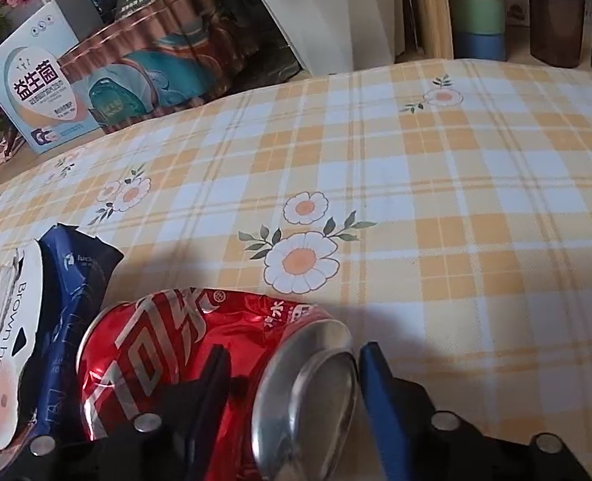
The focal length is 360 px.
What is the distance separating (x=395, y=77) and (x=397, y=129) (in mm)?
85

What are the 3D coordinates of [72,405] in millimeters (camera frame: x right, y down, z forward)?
(-85, 60, 107)

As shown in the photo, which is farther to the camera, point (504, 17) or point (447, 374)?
point (504, 17)

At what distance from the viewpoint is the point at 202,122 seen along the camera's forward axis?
0.325m

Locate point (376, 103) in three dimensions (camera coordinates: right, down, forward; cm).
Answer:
(6.3, -10.8, 26.7)

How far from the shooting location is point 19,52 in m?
0.396

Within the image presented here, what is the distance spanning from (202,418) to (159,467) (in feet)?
0.057

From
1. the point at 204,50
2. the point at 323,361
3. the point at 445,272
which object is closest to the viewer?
the point at 323,361

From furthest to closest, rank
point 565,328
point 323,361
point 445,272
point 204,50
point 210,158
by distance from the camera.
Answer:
point 204,50
point 210,158
point 445,272
point 565,328
point 323,361

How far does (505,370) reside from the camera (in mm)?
121

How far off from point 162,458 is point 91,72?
44.4 cm

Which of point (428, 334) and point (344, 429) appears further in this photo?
point (428, 334)

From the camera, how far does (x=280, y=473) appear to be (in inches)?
2.99

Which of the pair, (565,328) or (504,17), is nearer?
(565,328)

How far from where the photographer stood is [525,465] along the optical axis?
2.26 inches

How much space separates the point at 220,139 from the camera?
0.291 metres

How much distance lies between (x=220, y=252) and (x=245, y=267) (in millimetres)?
22

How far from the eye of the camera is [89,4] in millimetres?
398

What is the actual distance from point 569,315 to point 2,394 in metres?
0.263

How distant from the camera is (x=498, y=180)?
0.606ft

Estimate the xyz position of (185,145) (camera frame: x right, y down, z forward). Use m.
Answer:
(-0.098, -0.086, 0.305)

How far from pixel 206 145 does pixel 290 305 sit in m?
0.194

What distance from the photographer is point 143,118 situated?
403 millimetres
